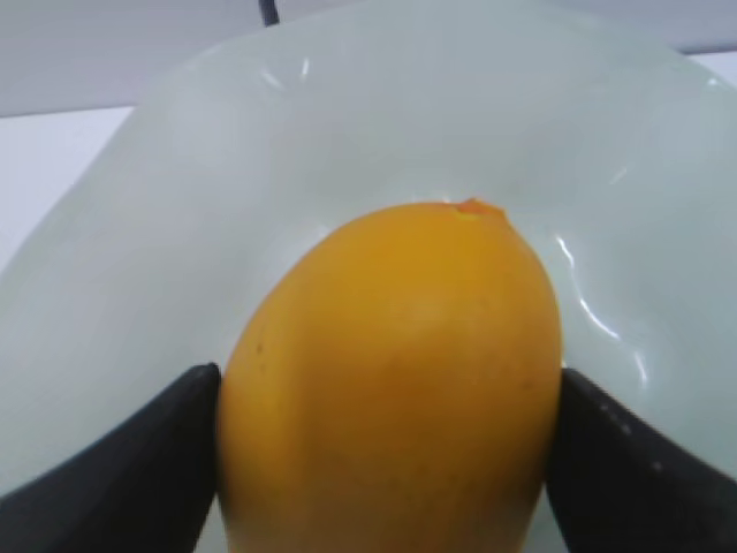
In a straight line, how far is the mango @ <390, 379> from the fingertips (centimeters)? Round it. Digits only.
4
